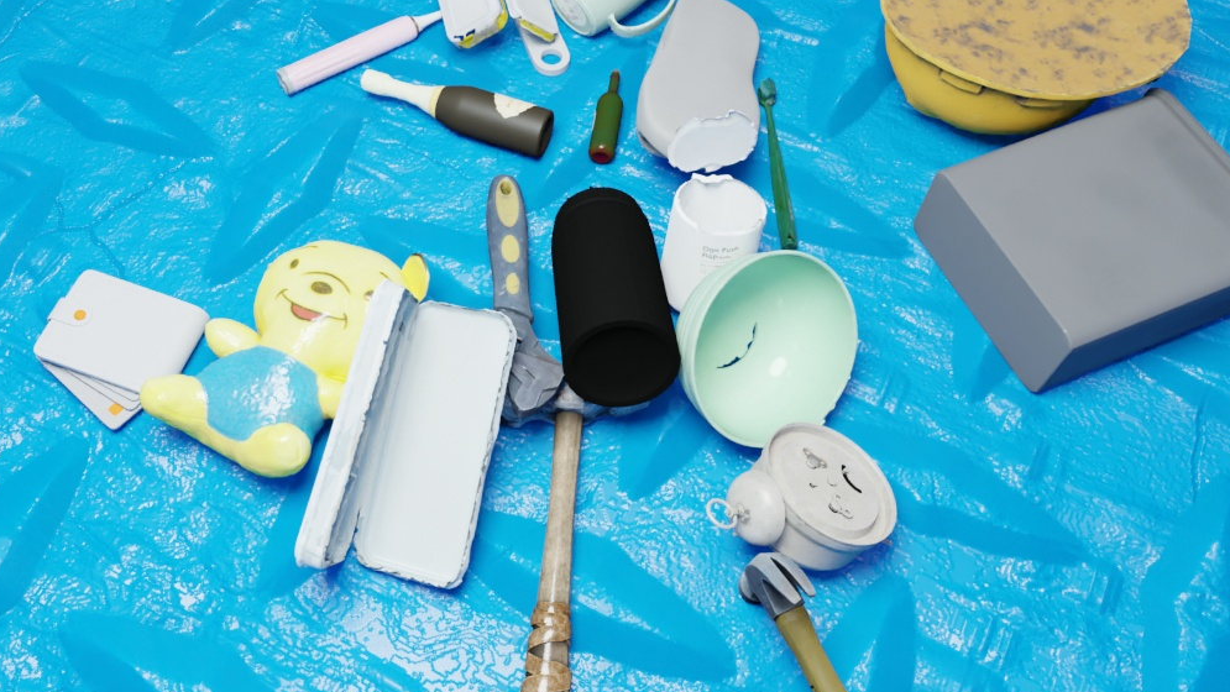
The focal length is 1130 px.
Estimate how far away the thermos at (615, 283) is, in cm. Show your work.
Edge pixels: (589, 187), (626, 407)
True span across the line of sight ≈ 17.7 cm
Span in pixels = sqrt((626 - 589)^2 + (407 - 187)^2) = 223 px
Distance = focal length * true span / span in pixels = 1130 * 17.7 / 223 = 89.7 cm
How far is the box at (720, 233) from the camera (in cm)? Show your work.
Edge pixels: (717, 174), (681, 309)
True span across the line of sight ≈ 11.3 cm
Span in pixels = sqrt((717 - 681)^2 + (309 - 174)^2) = 140 px
Distance = focal length * true span / span in pixels = 1130 * 11.3 / 140 = 91.2 cm
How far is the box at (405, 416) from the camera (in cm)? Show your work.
Edge pixels: (452, 304), (379, 572)
True span across the line of sight ≈ 19.8 cm
Span in pixels = sqrt((452 - 379)^2 + (572 - 304)^2) = 278 px
Distance = focal length * true span / span in pixels = 1130 * 19.8 / 278 = 80.5 cm
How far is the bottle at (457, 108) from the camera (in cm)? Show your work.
Edge pixels: (361, 79), (551, 136)
True span across the line of sight ≈ 18.3 cm
Span in pixels = sqrt((551 - 361)^2 + (136 - 79)^2) = 198 px
Distance = focal length * true span / span in pixels = 1130 * 18.3 / 198 = 104.4 cm
